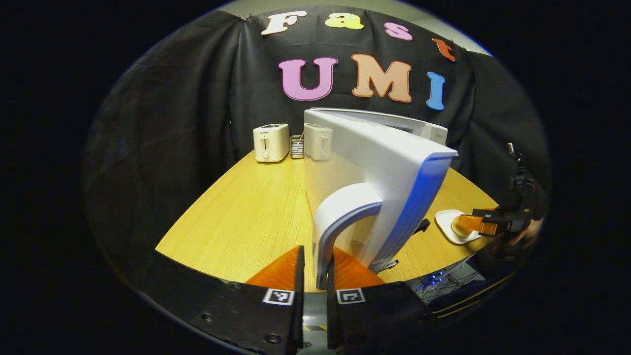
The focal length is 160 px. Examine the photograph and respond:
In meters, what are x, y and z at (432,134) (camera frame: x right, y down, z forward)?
(0.309, -0.138, 0.315)

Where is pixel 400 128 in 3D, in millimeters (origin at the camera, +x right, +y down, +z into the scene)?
(213, -148, 335)

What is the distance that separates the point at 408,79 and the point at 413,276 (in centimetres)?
93.5

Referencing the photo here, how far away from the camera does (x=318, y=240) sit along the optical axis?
0.317 ft

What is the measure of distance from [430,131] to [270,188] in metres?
0.475

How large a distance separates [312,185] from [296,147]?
35.7 cm

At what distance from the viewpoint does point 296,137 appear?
0.659m

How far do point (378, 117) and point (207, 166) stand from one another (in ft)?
2.331

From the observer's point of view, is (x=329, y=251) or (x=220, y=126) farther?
(x=220, y=126)

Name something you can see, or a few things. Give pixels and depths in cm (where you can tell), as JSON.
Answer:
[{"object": "small rack", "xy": [297, 146], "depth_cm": 61.3}, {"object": "plate", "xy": [451, 224]}]

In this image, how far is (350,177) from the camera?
13.5 centimetres

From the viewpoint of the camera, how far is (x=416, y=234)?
26.0 centimetres

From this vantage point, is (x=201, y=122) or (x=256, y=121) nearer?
(x=201, y=122)

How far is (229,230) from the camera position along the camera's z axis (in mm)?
270

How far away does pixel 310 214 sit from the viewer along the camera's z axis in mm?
331

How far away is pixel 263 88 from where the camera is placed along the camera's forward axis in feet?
2.159

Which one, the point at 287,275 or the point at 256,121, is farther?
the point at 256,121

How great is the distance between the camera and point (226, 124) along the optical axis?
683 millimetres
